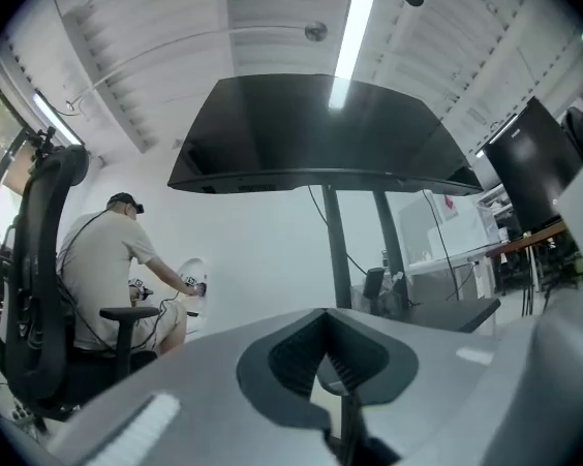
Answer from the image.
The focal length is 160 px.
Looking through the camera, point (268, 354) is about 53 millimetres away.
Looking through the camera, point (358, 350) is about 65 millimetres away.
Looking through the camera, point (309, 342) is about 79 millimetres away.
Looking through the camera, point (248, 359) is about 51 millimetres away.
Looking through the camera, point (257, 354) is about 53 millimetres away.
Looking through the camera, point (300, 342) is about 73 millimetres away.
